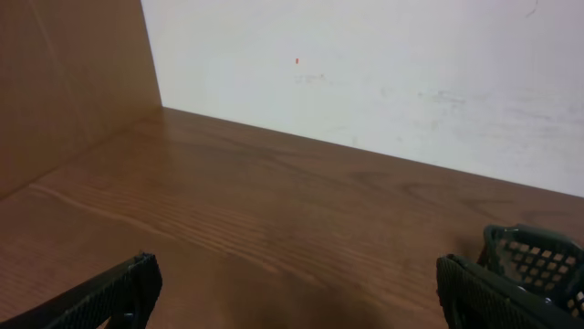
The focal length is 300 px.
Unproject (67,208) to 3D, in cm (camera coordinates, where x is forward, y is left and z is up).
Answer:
(45.5, 35.1, -6.8)

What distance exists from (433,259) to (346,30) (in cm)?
40.7

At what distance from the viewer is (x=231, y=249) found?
41.2 centimetres

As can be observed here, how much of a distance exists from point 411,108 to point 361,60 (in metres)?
0.133

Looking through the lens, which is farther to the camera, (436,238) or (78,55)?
(78,55)

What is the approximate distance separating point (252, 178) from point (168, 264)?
0.209m

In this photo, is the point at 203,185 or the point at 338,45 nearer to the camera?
the point at 203,185

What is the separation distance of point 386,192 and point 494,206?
0.618ft

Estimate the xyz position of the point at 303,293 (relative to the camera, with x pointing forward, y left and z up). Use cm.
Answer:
(36.4, -1.1, -15.9)

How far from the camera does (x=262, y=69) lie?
626mm

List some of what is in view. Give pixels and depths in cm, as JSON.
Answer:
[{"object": "brown panel", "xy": [65, 82], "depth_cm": 51.4}]

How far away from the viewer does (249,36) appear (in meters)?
0.596

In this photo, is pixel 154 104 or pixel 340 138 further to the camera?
pixel 154 104

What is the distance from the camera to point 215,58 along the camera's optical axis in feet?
2.118

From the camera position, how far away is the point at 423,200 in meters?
0.521

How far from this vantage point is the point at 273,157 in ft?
1.971

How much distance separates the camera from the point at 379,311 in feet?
1.153

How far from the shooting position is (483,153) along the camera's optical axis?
0.569 m
